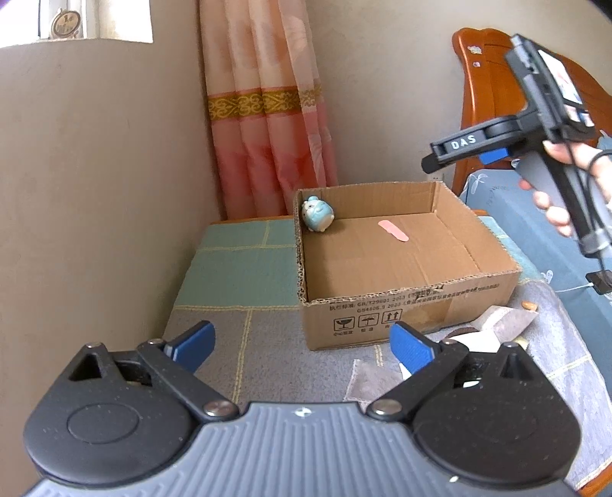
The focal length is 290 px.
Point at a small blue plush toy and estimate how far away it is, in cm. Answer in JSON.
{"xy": [316, 215], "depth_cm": 42.4}
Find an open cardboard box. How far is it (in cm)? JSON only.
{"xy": [413, 302], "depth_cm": 26.0}
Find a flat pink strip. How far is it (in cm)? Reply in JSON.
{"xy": [394, 230], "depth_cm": 43.9}
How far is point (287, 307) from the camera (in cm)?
34.9
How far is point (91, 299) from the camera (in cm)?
21.8
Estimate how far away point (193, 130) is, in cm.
54.5
